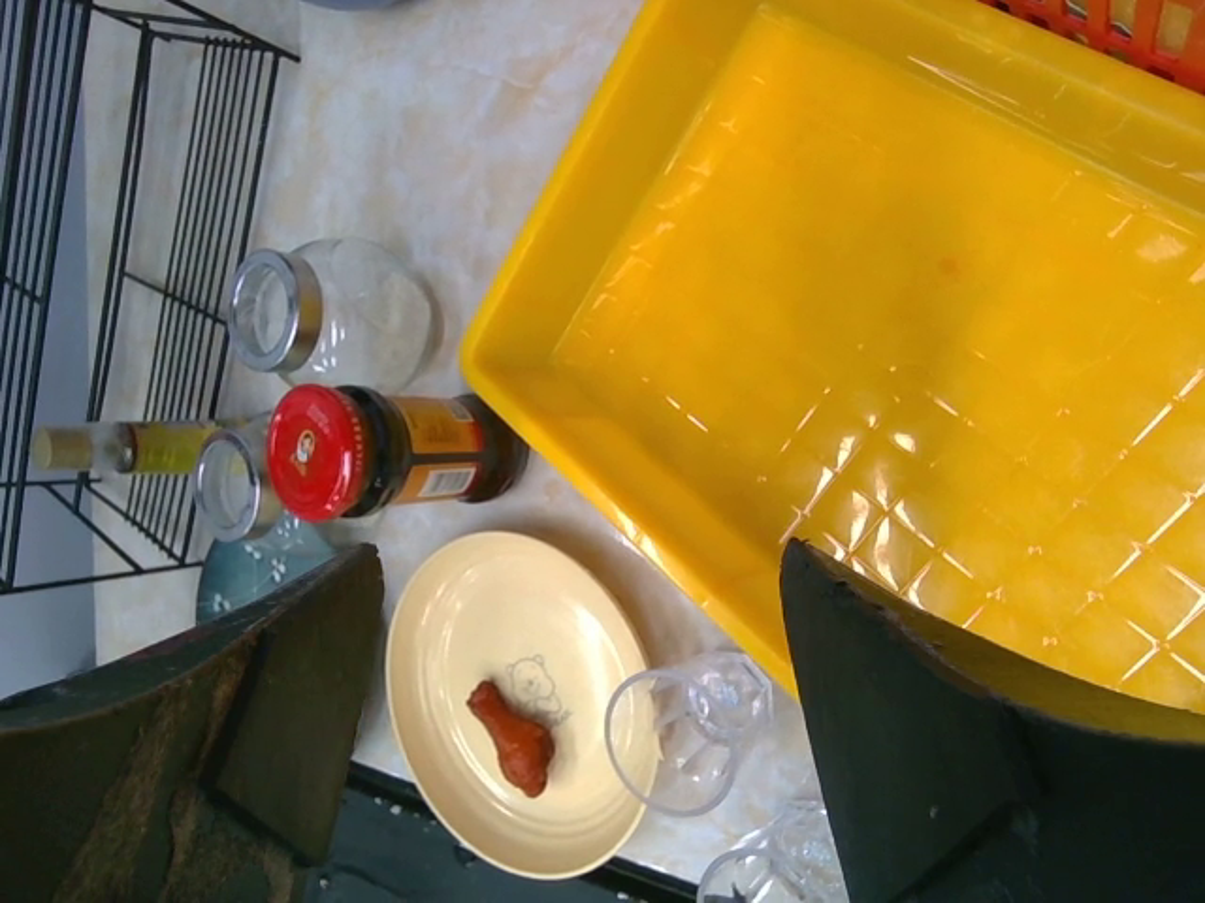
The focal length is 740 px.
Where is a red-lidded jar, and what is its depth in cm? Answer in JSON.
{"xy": [353, 450], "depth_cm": 33.4}
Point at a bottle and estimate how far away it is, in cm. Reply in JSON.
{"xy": [332, 311], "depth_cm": 41.2}
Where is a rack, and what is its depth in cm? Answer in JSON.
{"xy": [228, 70], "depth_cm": 59.2}
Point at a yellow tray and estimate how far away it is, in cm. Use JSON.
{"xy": [851, 283], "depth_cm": 34.1}
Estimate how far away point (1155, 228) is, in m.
0.279
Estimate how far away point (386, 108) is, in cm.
50.5
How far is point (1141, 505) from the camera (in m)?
0.284
